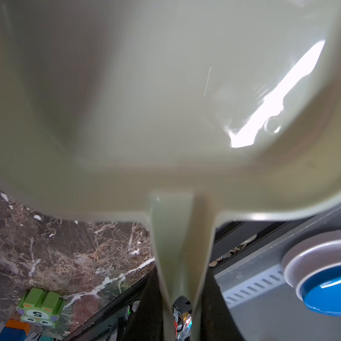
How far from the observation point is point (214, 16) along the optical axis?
0.192 ft

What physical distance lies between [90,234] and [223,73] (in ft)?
0.627

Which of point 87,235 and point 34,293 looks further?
point 34,293

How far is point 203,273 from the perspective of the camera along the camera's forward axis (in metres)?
0.075

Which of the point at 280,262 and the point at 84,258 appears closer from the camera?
the point at 280,262

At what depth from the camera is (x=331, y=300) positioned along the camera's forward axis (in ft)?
0.536

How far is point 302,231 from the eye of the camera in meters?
0.169

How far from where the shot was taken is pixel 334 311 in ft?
0.554

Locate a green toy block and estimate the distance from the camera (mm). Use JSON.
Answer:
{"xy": [41, 307], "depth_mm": 269}

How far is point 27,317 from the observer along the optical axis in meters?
0.289

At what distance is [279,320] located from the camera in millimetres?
275

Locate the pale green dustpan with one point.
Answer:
(150,103)

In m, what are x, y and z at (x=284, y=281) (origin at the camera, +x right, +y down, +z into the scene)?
(0.132, 0.120, 0.216)

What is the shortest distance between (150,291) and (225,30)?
92mm

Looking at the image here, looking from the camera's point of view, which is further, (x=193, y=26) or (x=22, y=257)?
(x=22, y=257)

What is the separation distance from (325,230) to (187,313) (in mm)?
183

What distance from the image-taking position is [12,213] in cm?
19.2

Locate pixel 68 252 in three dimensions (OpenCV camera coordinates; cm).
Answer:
(-11.2, 8.5, 22.3)

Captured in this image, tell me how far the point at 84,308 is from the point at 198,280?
1.024ft
